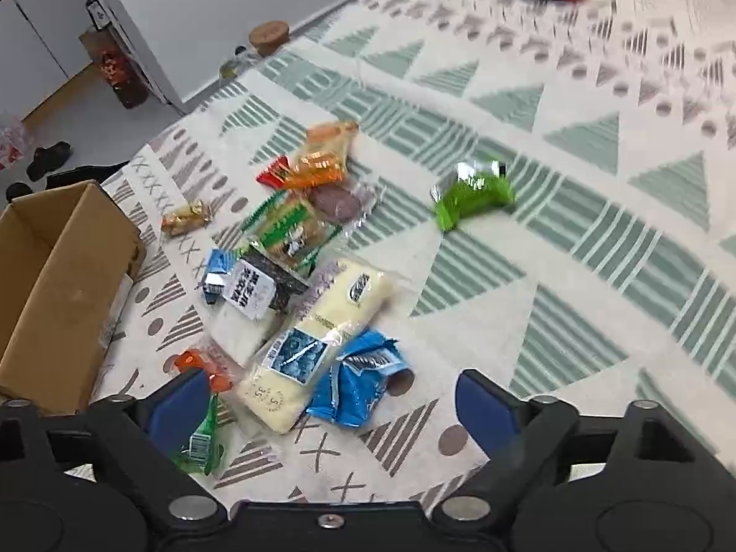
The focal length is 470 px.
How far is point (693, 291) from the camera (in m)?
0.219
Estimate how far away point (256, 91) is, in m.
0.536
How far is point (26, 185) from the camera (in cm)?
159.4
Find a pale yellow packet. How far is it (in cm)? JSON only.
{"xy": [317, 343], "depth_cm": 26.7}
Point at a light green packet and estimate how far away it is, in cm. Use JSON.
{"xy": [473, 197], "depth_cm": 30.4}
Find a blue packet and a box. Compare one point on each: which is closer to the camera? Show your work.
Blue packet: pixel (358, 380), depth ~ 24.0 cm
Box: pixel (37, 293), depth ~ 30.2 cm
Compare the depths: 24.0 < 30.2
Closer: blue packet
